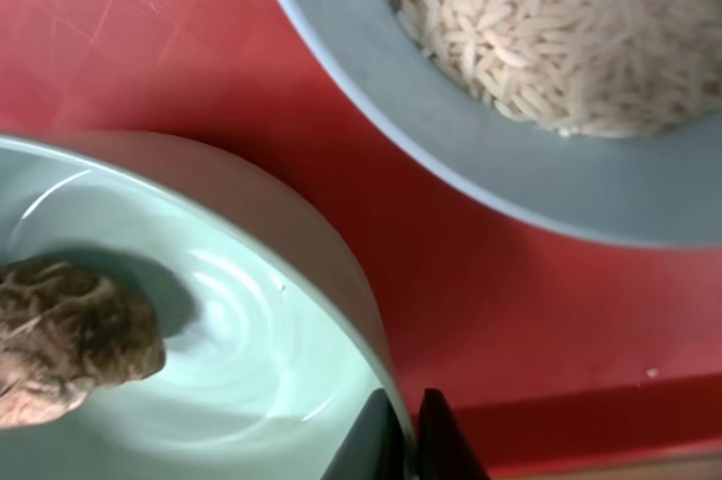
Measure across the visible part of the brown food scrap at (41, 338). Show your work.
Real span ≈ 3.1 cm
Edge pixels: (30, 258), (52, 418)
Span in pixels = sqrt((52 - 30)^2 + (418 - 258)^2) = 162 px
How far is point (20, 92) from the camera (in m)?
0.098
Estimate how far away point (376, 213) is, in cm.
11.4
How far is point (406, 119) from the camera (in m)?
0.062
